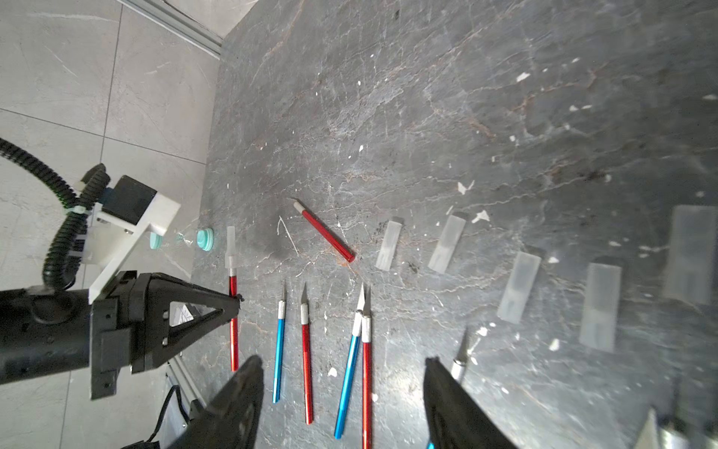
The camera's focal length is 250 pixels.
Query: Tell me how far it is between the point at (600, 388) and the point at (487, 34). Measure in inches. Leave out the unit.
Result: 8.7
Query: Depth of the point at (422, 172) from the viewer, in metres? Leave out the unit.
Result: 0.212
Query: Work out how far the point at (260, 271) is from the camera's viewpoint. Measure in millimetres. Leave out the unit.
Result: 371
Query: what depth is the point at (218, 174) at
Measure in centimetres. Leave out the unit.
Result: 52.4
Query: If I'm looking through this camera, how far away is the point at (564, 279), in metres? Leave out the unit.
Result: 0.145
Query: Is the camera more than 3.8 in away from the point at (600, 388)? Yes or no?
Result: Yes.
